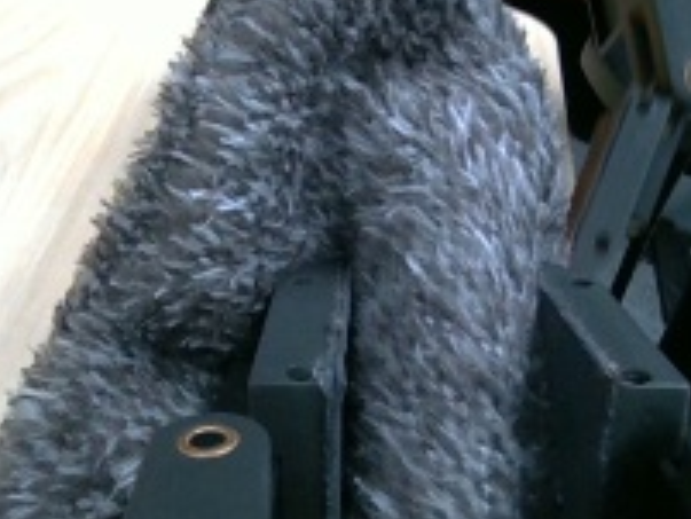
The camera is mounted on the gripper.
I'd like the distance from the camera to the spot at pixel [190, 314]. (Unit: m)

Maybe 0.095m.

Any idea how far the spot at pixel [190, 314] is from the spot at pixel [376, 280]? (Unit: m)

Looks like 0.024m.

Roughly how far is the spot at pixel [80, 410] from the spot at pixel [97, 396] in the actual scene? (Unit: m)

That's roughly 0.003m.

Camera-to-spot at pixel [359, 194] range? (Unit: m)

Close to 0.096m.

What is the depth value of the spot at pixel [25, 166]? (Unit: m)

Roughly 0.267m from the viewpoint.

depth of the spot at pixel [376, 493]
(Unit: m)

It's about 0.086m away.

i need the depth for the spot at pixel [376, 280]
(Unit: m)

That's 0.092m.

